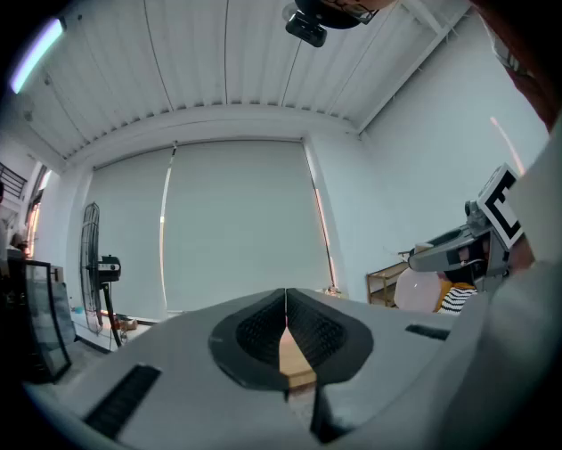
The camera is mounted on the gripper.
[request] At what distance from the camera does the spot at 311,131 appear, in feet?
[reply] About 5.3 ft
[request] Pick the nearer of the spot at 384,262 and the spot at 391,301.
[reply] The spot at 391,301
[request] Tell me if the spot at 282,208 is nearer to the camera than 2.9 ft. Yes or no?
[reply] No
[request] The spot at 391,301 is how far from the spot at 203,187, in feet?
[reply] About 7.2 ft
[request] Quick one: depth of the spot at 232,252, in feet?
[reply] About 4.1 ft
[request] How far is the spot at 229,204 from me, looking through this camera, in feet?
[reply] About 4.4 ft
